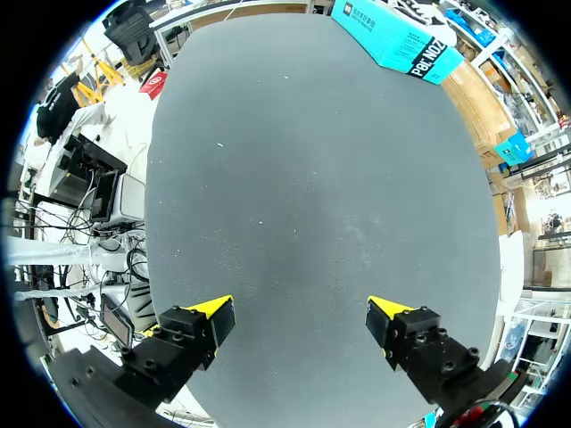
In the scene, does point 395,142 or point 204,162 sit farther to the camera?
point 395,142

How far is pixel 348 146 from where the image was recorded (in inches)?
8.89

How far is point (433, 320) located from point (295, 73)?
0.355m

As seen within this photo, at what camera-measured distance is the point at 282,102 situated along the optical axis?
0.224 m

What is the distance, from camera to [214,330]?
3.46 inches

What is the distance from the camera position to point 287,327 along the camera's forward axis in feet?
0.628

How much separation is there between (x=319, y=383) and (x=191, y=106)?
44.1 centimetres

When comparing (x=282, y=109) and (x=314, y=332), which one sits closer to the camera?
(x=314, y=332)

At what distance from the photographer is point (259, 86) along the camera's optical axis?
0.736 feet

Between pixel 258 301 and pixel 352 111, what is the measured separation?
0.291 m

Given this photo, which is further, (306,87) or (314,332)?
(306,87)

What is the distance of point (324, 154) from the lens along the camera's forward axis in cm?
22.0

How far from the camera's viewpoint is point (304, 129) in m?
0.222

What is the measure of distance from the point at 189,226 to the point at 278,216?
0.106 metres

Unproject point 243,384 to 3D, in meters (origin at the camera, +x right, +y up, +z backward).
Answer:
(-0.072, -0.206, -0.174)

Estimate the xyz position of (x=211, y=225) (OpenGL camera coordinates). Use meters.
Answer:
(-0.097, 0.003, -0.196)

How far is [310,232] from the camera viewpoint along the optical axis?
8.15 inches
